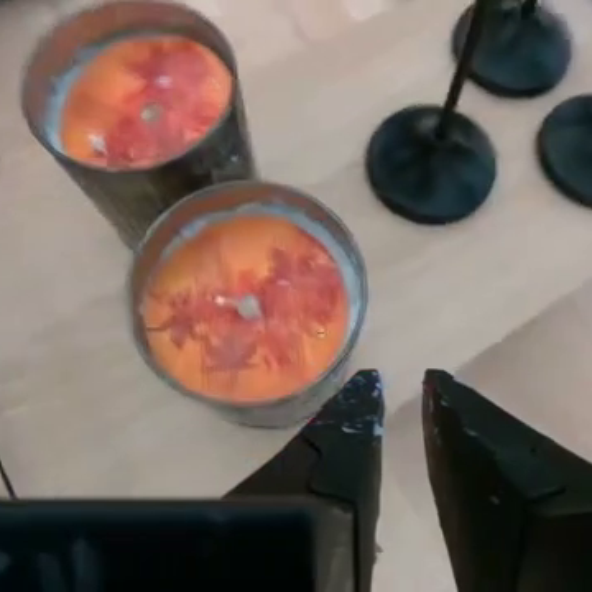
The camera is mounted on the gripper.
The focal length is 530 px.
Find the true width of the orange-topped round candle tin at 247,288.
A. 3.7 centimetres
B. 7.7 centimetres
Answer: B
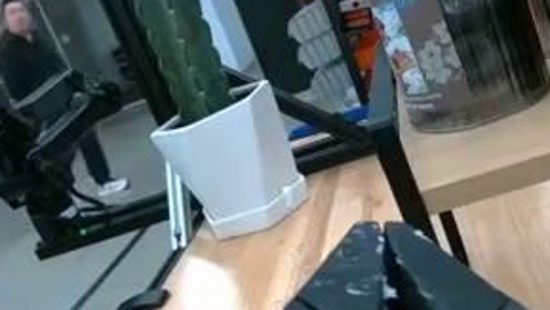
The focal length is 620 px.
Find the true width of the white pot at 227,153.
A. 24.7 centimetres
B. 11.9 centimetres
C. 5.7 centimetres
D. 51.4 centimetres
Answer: B
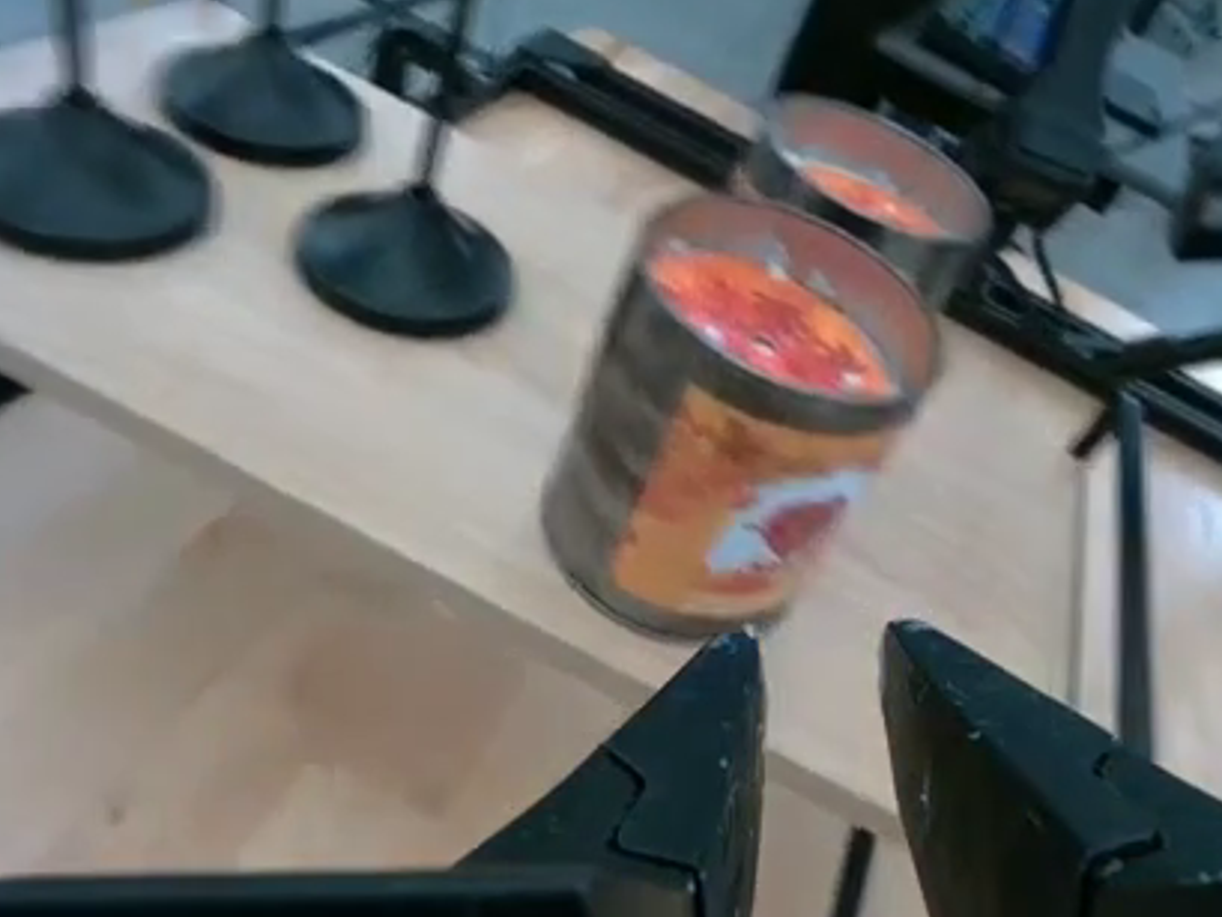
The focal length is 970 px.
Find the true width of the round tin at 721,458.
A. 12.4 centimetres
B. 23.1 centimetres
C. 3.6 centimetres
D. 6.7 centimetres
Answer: D
